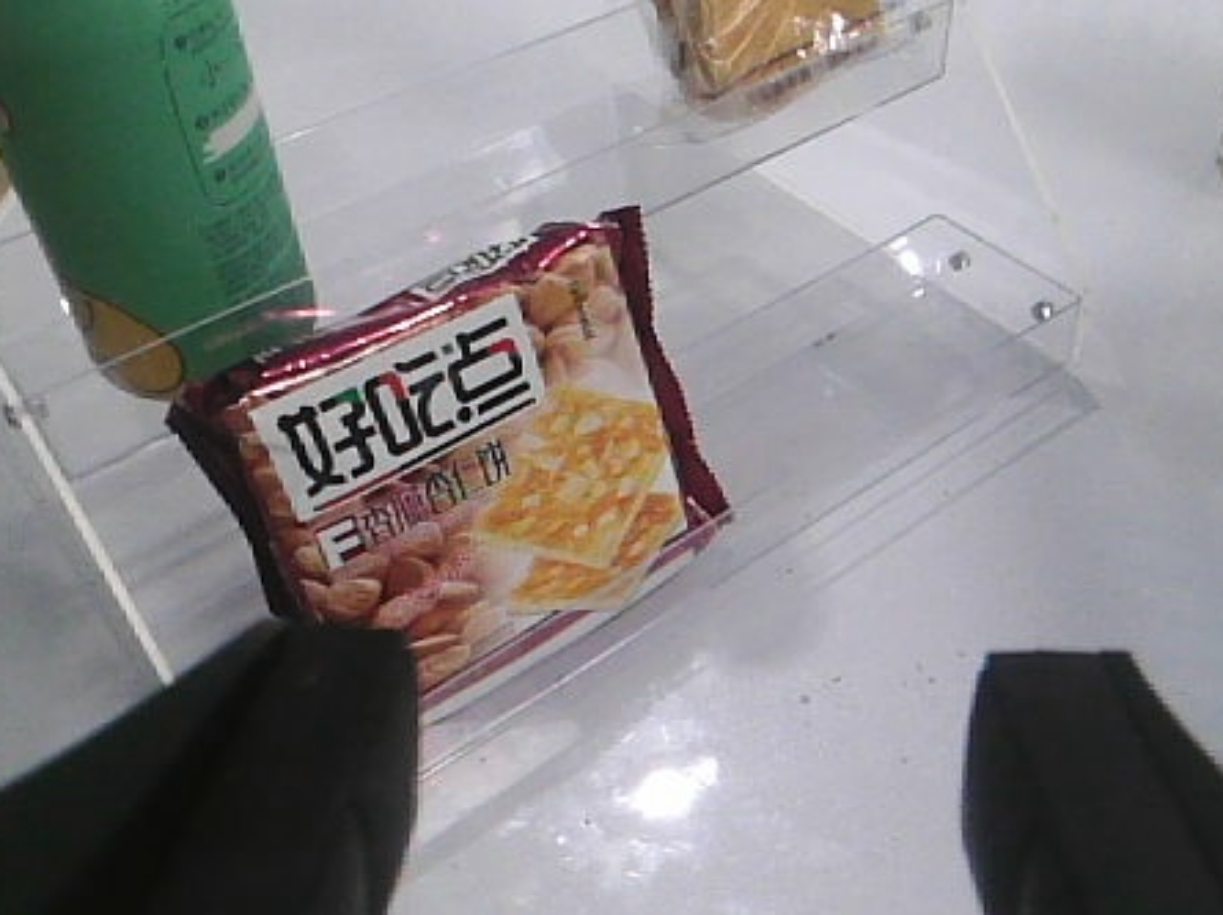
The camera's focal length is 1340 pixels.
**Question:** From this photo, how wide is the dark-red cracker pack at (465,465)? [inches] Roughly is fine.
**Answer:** approximately 5in

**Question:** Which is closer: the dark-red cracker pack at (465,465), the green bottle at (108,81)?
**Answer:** the green bottle

